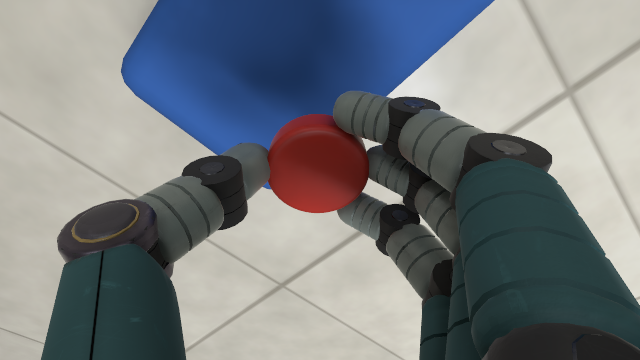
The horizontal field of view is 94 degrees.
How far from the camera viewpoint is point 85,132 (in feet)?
1.47

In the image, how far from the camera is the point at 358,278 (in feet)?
2.09

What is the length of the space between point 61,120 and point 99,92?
82 mm

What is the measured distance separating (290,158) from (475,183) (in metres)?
0.11

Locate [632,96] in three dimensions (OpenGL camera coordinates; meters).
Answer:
(0.442, 0.118, -0.426)

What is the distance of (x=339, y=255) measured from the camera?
597 mm

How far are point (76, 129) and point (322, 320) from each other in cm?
61.5

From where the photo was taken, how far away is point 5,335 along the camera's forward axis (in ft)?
2.43

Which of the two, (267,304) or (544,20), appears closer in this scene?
(544,20)

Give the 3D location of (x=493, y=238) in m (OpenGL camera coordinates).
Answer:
(0.045, -0.015, -0.078)

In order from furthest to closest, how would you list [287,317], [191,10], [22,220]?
[287,317] > [22,220] > [191,10]

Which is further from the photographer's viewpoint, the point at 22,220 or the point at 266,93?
the point at 22,220

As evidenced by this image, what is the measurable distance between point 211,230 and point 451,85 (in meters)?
0.39

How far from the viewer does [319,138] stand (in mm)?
179

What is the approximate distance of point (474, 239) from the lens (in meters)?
0.08

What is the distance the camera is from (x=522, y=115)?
44.0cm

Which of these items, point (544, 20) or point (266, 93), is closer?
point (266, 93)

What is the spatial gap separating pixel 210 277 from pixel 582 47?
72.3 cm

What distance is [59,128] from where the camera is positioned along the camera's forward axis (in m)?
0.44

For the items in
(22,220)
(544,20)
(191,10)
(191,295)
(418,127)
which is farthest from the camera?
(191,295)

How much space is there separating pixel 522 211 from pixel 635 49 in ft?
1.66

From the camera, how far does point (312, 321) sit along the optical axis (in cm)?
72.1

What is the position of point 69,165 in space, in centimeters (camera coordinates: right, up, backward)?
(-39.9, 2.3, -47.8)
